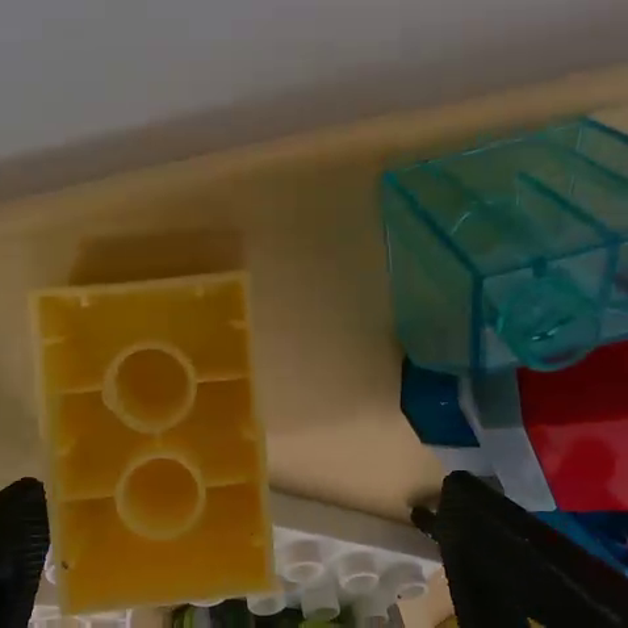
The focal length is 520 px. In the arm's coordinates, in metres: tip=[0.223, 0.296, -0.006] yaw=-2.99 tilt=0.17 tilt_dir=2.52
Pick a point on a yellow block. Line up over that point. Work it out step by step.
Yellow block: pixel (155, 444)
Where the gripper would land: (245, 503)
Gap right in the picture ≈ -0.015 m
Gap up in the picture ≈ 0.022 m
Picture right, in the arm's axes = (cos(yaw), sin(yaw)) = (cos(-2.99), sin(-2.99)) = (-0.989, -0.151)
Picture up, in the arm's axes = (-sin(yaw), cos(yaw)) = (0.151, -0.989)
Move = gap right × picture right + gap up × picture up = -0.015 × (-0.989, -0.151) + 0.022 × (0.151, -0.989) = (0.018, -0.019) m
New position = tip + move = (0.223, 0.296) + (0.018, -0.019) = (0.241, 0.277) m
Distance to move = √(0.018² + (-0.019)²) = 0.026 m
Already lined up (within 0.02 m)? 0.026 ≥ 0.02, so no
